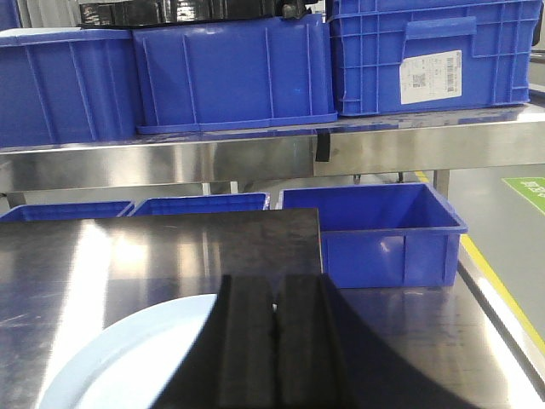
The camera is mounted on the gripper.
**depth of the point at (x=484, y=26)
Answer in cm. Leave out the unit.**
66.4

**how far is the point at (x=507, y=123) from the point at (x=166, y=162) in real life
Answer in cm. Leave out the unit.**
45.0

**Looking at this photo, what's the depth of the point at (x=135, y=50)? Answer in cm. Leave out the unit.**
71.1

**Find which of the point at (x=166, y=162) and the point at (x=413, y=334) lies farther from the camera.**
point at (x=413, y=334)

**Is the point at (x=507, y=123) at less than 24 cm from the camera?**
No

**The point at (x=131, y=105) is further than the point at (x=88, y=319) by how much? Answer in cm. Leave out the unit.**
32.8

